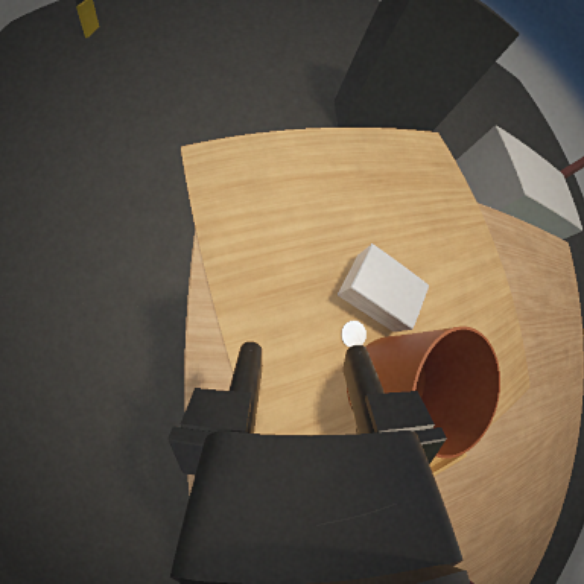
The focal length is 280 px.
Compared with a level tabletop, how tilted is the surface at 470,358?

90 deg

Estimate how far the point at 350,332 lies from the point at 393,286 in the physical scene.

2.3 inches

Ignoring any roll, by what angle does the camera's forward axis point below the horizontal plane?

73 deg

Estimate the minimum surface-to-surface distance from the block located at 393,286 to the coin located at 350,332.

0.4 inches

